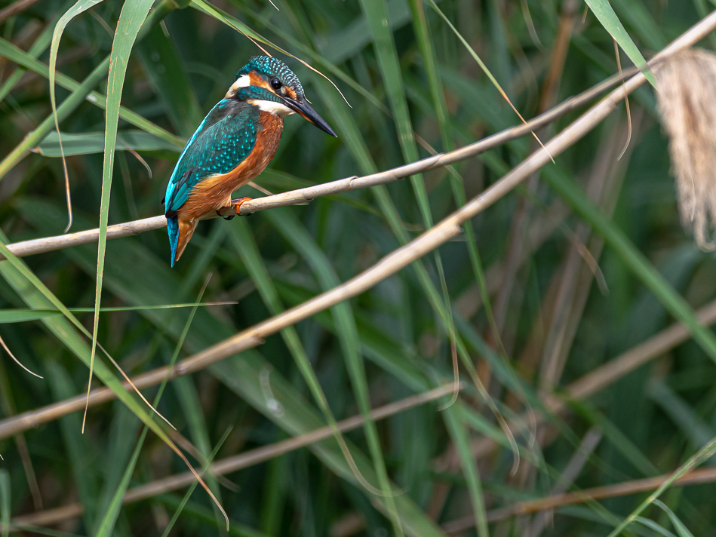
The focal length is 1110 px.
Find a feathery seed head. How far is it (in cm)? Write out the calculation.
Location: (701, 138)
Endpoints: (692, 50), (714, 249)
Span in pixels = sqrt((714 - 692)^2 + (249 - 50)^2) = 200 px
True span ≈ 14.3 cm
Distance from the camera = focal length * true span / span in pixels = 1110 * 14.3 / 200 = 79.4 cm
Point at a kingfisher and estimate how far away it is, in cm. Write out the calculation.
Location: (232, 147)
Endpoints: (171, 265), (289, 70)
Span in pixels = sqrt((289 - 171)^2 + (265 - 70)^2) = 228 px
True span ≈ 11.4 cm
Distance from the camera = focal length * true span / span in pixels = 1110 * 11.4 / 228 = 55.5 cm
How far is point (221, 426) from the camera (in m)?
1.083
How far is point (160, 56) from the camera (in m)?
0.728
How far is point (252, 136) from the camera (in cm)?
55.3
